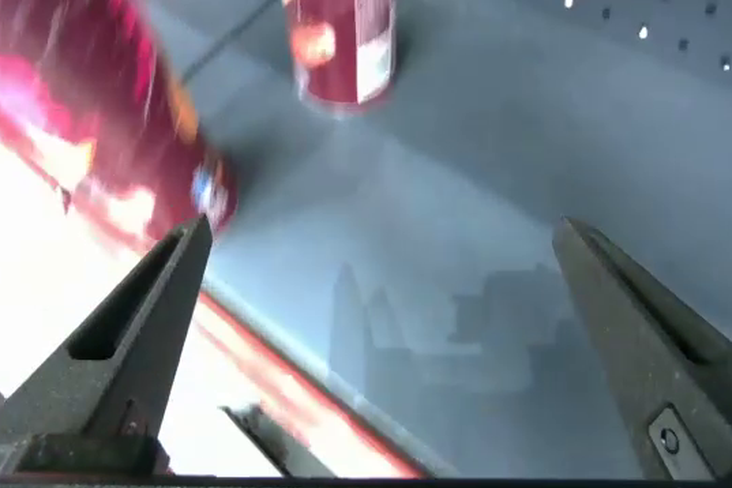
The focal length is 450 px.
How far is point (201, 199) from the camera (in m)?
0.219
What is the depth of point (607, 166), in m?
0.259
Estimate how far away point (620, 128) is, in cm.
26.9
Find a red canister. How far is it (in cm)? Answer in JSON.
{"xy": [342, 34], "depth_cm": 23.4}
